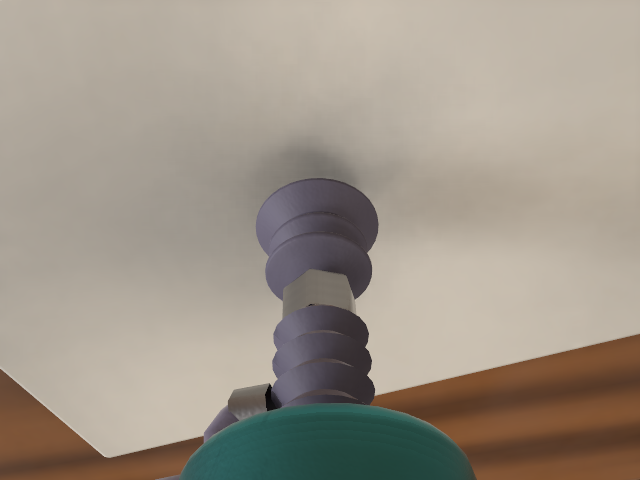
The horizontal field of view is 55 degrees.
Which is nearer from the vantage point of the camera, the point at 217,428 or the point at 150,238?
the point at 217,428

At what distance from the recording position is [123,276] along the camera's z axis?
15.1 cm

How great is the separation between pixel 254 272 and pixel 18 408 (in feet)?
0.35

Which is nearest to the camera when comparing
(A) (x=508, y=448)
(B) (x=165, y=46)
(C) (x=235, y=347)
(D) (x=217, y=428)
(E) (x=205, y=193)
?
(D) (x=217, y=428)

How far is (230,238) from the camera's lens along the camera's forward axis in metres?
0.14

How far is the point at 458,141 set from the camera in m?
0.13

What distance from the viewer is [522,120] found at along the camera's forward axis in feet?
0.41

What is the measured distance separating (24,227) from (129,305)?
0.03 metres

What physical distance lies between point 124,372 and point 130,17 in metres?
0.10

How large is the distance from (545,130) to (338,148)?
0.141 ft

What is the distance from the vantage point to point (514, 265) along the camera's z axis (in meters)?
0.15

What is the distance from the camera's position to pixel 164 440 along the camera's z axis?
0.658 ft

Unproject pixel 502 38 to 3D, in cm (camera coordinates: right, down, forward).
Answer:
(3.4, -3.7, 11.3)

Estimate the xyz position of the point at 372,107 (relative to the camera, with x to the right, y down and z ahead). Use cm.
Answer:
(1.0, -2.6, 12.2)

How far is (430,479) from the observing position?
67 millimetres

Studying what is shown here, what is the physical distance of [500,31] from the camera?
0.369 feet

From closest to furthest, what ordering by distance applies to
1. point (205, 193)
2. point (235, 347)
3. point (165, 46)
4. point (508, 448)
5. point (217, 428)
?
1. point (217, 428)
2. point (165, 46)
3. point (205, 193)
4. point (235, 347)
5. point (508, 448)

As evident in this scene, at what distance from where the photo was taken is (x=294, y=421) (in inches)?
2.72

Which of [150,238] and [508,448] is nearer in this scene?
[150,238]

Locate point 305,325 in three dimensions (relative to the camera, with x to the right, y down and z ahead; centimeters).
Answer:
(-0.2, 1.4, 9.8)

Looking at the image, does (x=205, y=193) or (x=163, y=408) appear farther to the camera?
(x=163, y=408)

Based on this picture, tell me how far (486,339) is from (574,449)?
89 mm

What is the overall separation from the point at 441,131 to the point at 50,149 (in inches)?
3.18
